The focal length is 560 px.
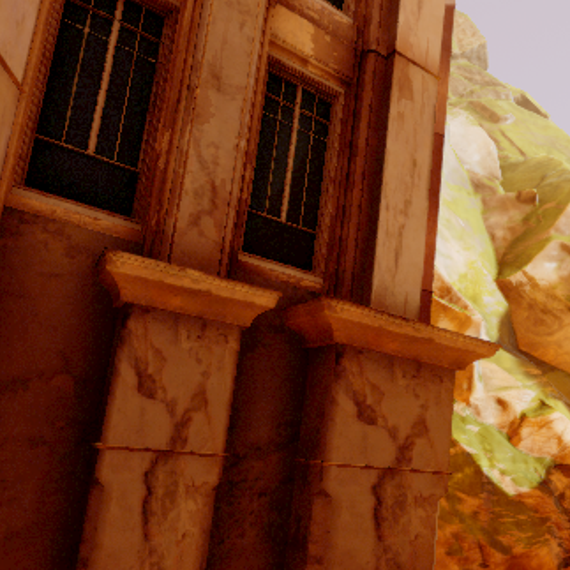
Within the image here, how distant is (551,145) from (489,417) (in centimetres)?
2451

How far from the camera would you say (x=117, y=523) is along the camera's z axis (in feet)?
17.8

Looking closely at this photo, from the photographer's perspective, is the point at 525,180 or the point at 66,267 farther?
the point at 525,180

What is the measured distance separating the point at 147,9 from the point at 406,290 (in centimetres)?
443

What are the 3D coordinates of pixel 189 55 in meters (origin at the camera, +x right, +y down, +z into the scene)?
(-0.97, -2.51, 7.05)

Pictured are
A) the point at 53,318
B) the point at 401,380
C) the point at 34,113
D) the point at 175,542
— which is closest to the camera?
the point at 175,542

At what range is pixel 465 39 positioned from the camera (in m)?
40.2

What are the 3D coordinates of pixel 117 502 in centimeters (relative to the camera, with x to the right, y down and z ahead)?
(-151, 205, 545)

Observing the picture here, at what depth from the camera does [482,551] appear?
11855mm

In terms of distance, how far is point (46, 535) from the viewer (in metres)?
5.47

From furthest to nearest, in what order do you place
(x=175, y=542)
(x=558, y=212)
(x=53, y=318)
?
(x=558, y=212)
(x=53, y=318)
(x=175, y=542)

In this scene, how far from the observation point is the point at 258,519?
6.33m

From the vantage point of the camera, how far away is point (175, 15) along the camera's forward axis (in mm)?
7288

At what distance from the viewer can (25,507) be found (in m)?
5.46

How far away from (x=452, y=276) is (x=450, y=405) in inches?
464

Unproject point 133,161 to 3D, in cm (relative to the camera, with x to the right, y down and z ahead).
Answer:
(-157, -129, 688)

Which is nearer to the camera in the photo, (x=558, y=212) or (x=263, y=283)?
(x=263, y=283)

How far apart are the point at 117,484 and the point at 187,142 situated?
364cm

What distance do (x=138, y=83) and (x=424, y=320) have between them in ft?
24.5

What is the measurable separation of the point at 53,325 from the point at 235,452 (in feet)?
7.30

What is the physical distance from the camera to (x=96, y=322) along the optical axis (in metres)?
6.08

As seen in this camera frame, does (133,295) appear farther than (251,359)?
No

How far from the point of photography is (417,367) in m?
7.00
